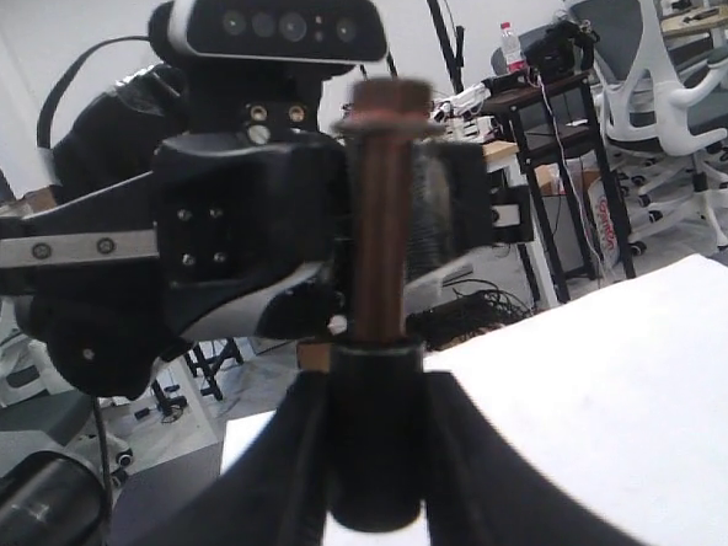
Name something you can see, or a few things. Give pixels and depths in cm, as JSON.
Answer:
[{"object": "sleeve", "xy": [374, 433], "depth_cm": 10.5}, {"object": "bolt", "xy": [376, 229], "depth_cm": 10.3}]

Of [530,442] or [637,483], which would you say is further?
[530,442]

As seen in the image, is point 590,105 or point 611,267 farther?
point 611,267

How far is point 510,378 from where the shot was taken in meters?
0.62

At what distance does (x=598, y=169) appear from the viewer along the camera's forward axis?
2.26m

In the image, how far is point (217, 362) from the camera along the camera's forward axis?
270.1cm

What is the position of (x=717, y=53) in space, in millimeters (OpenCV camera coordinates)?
(1258, -781, 2107)

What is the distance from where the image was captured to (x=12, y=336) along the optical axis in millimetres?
2067

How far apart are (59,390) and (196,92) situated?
220.2 cm

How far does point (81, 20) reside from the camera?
11.647 ft

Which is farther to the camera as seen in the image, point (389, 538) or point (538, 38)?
point (538, 38)

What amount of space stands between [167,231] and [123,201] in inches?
1.05

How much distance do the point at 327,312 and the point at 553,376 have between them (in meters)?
0.45

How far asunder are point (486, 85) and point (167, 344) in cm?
195.8

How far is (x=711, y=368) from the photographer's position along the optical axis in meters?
0.52

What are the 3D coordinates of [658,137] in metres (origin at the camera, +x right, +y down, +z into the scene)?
(1.047, -0.483, 2.119)

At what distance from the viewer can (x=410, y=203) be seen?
0.10 metres

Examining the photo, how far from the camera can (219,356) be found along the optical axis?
2748mm
